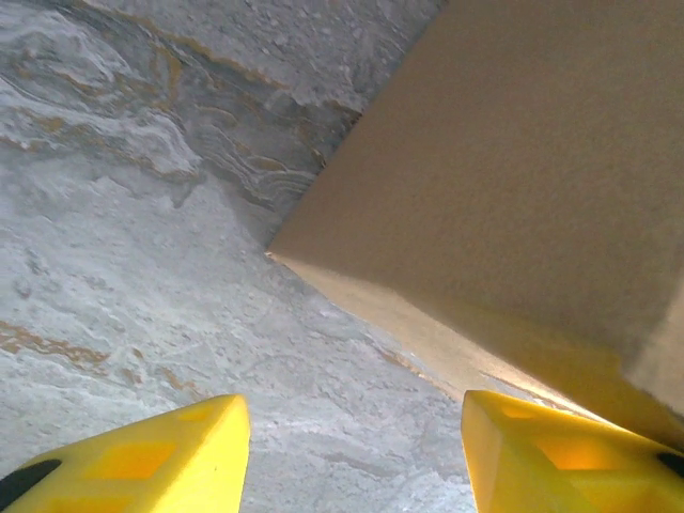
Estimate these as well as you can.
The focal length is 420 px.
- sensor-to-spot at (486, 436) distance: 3 inches
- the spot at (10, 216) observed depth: 6 inches
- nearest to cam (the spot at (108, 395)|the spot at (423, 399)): The spot at (108, 395)
